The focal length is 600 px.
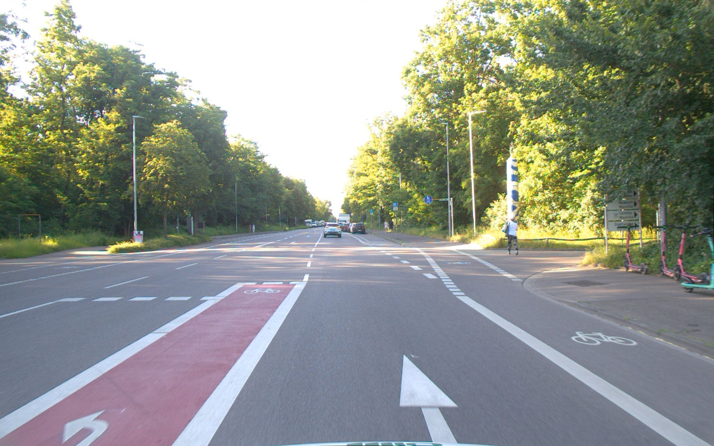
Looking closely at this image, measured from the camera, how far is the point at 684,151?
13370mm

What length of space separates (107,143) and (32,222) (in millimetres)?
9234

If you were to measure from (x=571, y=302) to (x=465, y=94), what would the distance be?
3868cm

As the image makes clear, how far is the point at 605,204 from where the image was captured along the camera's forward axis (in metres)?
15.3

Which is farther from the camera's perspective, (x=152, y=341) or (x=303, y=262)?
(x=303, y=262)

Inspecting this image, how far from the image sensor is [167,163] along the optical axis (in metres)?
42.5

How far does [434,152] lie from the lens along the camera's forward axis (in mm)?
48858

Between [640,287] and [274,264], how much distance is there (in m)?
12.4

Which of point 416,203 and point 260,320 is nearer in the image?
point 260,320

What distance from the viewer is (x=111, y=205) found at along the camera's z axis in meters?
53.4

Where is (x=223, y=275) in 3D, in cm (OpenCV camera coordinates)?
(-402, 154, 1732)

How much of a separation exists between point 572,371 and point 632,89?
407 inches

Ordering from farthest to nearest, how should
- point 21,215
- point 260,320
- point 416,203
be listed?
point 416,203
point 21,215
point 260,320

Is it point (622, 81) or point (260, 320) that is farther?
point (622, 81)

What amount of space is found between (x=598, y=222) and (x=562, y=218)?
273 centimetres

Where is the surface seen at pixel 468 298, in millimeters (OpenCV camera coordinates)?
(2097, 1501, 11932)

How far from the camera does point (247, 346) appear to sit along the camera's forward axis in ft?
24.3

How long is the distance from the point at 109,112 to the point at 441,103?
33282mm

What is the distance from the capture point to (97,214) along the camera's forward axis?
5343 centimetres

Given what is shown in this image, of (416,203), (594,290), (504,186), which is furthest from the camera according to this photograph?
(416,203)

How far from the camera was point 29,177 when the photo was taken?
55416 mm

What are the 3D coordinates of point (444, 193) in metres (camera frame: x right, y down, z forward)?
(6.76, -2.10, 49.85)

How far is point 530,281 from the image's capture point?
50.3ft
